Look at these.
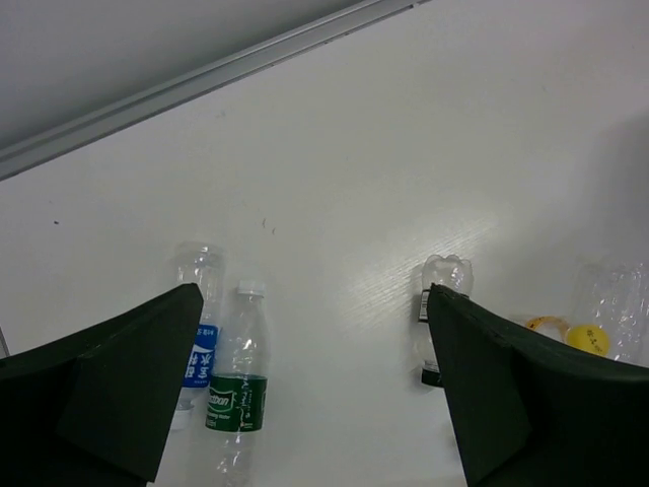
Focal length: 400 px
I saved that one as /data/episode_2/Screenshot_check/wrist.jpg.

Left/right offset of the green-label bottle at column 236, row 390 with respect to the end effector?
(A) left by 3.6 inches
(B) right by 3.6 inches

A

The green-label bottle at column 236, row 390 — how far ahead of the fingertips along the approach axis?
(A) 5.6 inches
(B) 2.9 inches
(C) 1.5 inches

B

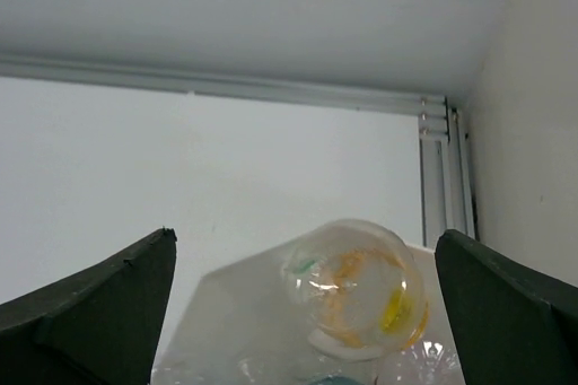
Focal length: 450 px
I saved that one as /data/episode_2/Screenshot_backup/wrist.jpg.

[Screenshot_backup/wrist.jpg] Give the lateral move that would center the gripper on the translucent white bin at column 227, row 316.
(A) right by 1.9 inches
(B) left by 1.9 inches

B

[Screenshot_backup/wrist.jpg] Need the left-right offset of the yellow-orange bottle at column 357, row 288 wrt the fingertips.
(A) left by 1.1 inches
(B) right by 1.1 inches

B

